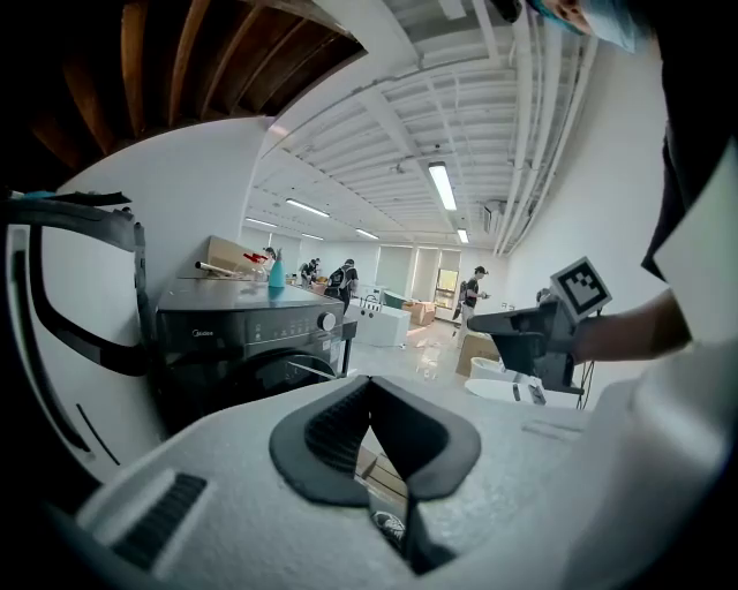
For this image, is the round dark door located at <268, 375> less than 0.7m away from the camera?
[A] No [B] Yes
[B] Yes
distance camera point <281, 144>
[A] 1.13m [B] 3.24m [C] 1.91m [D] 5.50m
[C] 1.91m
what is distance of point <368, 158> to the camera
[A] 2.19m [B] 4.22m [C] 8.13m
[A] 2.19m
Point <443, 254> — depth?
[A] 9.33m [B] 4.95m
[B] 4.95m
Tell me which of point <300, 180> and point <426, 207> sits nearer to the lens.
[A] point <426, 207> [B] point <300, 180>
[B] point <300, 180>
